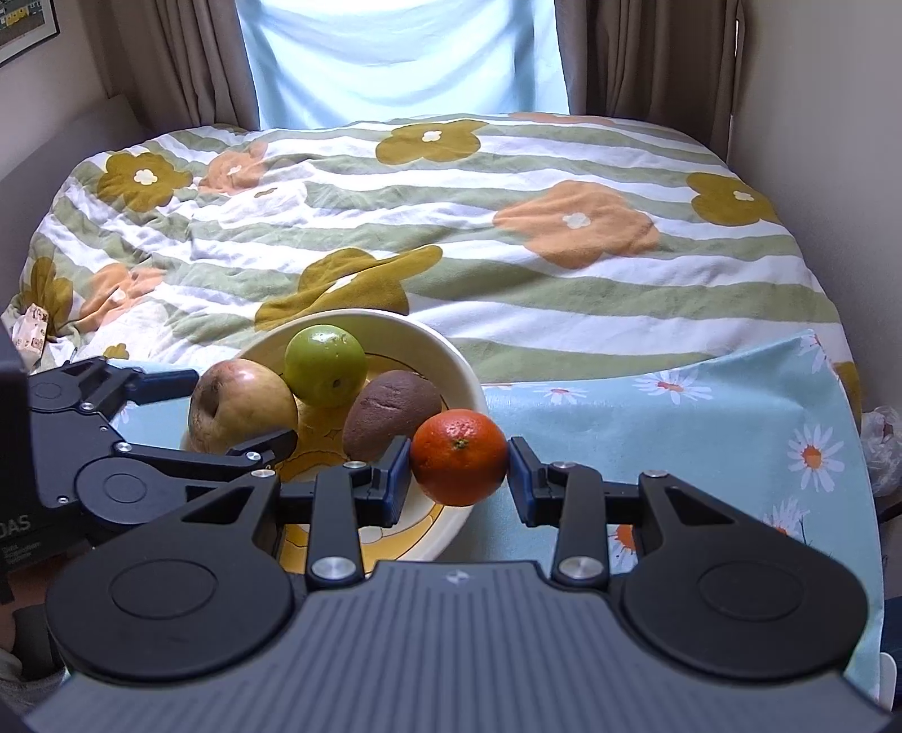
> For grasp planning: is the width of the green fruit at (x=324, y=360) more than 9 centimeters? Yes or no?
no
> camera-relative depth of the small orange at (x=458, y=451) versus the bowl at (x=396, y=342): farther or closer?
closer
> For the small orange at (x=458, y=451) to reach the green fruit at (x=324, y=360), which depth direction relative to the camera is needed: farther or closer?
farther
